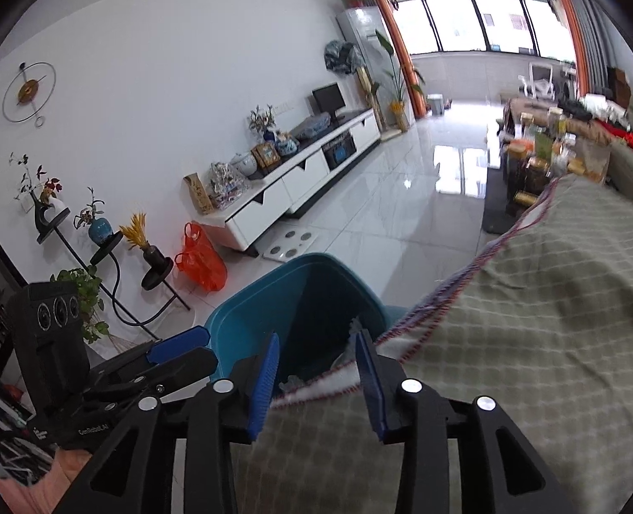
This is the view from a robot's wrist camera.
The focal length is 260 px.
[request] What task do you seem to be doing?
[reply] Handling a cloth by a bin
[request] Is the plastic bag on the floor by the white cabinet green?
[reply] No, the plastic bag by the white cabinet is red-orange.
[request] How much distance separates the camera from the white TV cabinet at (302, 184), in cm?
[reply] 176.9
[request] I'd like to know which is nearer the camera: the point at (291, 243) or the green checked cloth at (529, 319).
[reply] green checked cloth
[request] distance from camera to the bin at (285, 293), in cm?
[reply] 34.7
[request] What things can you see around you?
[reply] I can see a checked cloth, a teal bin, a red plastic bag, a long white cabinet, a plant stand, and a table with jars on it.
